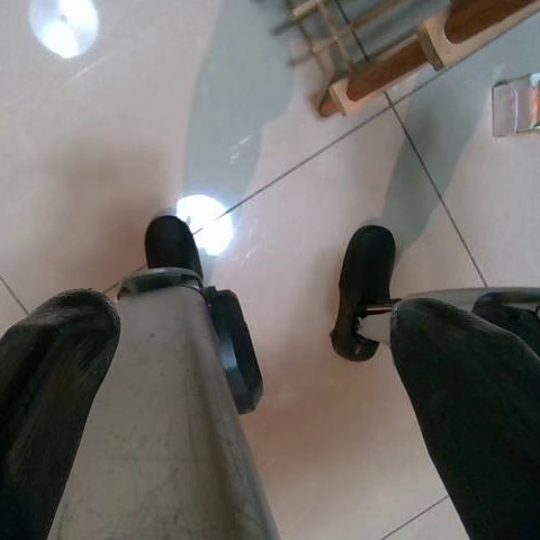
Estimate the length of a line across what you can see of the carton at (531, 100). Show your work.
Actual span ≈ 7.2 cm
Edge pixels: (527, 74), (536, 130)
Span in the image = √((536 - 527)² + (130 - 74)²) = 57 px
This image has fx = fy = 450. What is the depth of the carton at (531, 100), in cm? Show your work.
Depth = focal length × actual span / span in the image = 450 × 7.2 / 57 = 56.8 cm
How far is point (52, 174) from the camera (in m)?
0.601
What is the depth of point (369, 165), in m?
0.640
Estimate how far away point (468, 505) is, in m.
0.075
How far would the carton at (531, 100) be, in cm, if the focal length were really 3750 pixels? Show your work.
Depth = focal length × actual span / span in the image = 3750 × 7.2 / 57 = 473.7 cm
